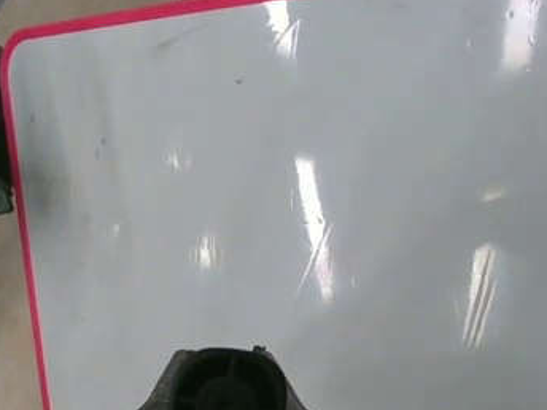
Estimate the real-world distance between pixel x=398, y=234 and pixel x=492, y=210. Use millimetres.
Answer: roughly 35 mm
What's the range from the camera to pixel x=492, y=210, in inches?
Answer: roughly 8.4 in
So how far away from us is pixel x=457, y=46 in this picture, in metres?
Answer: roughly 0.215 m
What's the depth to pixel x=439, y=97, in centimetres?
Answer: roughly 22.0 cm
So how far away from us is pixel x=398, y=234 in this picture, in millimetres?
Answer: roughly 234 mm
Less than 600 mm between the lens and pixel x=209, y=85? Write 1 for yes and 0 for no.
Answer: 1
